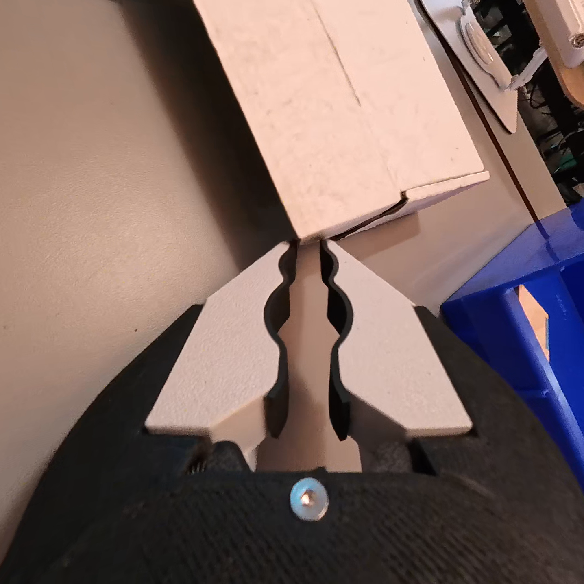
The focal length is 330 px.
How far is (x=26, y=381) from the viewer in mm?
100

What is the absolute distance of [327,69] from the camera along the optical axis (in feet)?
0.441

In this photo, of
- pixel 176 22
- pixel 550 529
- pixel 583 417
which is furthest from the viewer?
pixel 583 417

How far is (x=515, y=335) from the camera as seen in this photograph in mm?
178

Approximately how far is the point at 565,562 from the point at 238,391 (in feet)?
0.193

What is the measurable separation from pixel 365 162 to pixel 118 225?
10.1cm

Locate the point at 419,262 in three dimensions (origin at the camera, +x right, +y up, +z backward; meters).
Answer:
(0.091, 0.022, -0.225)

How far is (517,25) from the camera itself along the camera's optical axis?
1185mm

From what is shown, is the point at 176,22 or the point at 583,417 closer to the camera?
the point at 176,22

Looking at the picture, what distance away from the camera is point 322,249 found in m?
0.123

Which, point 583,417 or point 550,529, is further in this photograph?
point 583,417

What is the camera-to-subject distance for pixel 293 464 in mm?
139

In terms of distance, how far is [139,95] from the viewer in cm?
13.8

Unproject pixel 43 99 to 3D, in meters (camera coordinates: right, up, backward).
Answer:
(-0.088, 0.069, -0.117)

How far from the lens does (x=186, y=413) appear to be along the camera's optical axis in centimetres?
6.9

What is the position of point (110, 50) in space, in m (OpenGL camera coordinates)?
(-0.075, 0.102, -0.135)

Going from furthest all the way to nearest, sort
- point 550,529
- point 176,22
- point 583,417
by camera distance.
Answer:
1. point 583,417
2. point 176,22
3. point 550,529

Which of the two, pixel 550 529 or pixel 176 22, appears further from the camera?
pixel 176 22

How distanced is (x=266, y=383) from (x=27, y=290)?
0.273 feet

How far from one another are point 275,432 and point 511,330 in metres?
0.161

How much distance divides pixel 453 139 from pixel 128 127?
0.554ft

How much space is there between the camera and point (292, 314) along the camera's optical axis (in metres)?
0.156

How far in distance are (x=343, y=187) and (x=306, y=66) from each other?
0.178 feet
